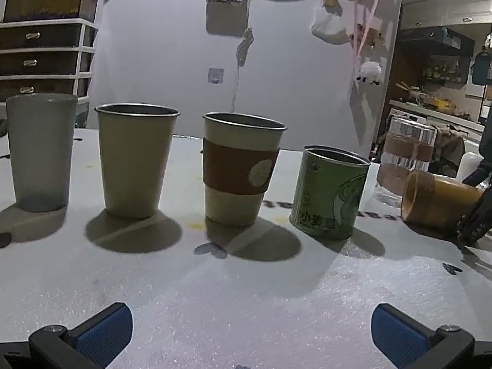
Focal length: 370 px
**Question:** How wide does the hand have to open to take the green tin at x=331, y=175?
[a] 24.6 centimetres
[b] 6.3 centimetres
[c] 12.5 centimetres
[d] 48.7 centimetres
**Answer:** [b]

